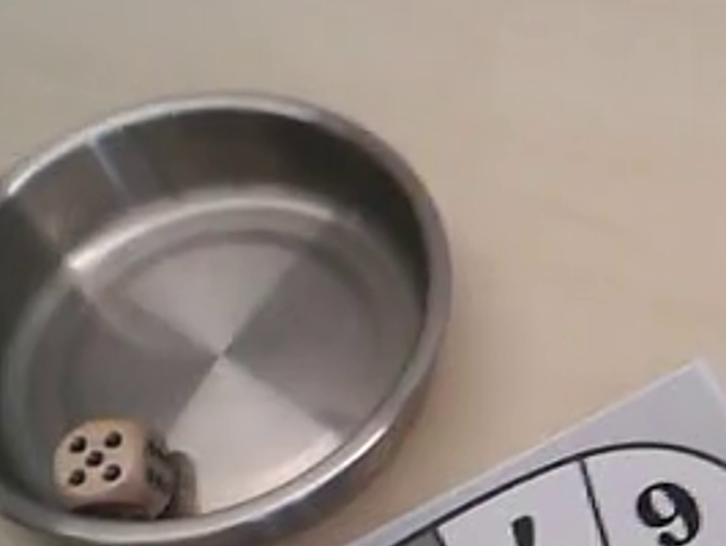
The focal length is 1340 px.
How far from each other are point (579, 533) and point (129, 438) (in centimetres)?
14.9

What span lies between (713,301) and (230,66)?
232 mm

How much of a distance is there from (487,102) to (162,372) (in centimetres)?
16.7

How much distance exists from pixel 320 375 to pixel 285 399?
0.049 feet

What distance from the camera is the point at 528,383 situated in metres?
0.47

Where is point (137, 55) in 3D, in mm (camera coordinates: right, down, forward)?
(-93, -91, 597)

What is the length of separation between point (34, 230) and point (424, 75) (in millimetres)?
165

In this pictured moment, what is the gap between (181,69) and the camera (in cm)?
58.8

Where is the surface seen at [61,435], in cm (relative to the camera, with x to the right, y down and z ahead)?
(-10.4, 5.7, 48.9)

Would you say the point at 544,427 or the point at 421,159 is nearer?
the point at 544,427

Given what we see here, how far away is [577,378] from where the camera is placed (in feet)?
1.52

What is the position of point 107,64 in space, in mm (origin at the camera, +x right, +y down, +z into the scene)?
(-105, -87, 598)

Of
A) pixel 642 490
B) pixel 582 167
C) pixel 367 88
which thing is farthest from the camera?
pixel 367 88

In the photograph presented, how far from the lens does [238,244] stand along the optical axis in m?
0.52

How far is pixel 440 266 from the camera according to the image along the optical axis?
0.45m

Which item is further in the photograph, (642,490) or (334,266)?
(334,266)

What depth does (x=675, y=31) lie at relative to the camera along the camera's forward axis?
0.55 metres

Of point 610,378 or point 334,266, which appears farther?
point 334,266

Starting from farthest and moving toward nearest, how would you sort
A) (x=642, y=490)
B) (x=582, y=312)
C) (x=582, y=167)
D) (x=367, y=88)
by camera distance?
(x=367, y=88) > (x=582, y=167) > (x=582, y=312) > (x=642, y=490)

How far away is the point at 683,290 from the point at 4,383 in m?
0.24

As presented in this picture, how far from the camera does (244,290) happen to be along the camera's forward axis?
0.51 metres

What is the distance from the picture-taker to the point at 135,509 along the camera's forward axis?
44.9cm

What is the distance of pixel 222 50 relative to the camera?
59.0 cm
